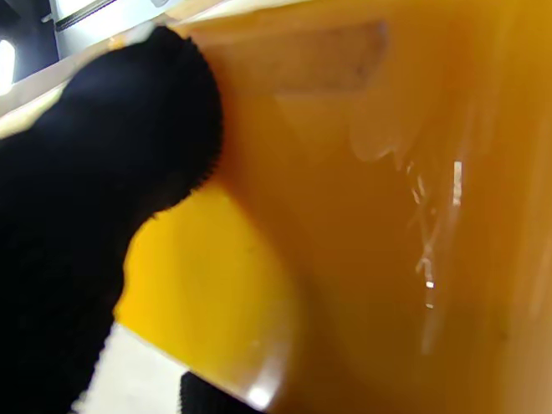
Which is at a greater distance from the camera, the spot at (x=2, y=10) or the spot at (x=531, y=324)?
spot at (x=2, y=10)
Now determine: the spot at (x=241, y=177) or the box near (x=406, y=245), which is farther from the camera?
spot at (x=241, y=177)
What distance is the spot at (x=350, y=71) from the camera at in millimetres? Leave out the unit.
71
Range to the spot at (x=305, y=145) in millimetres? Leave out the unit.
78
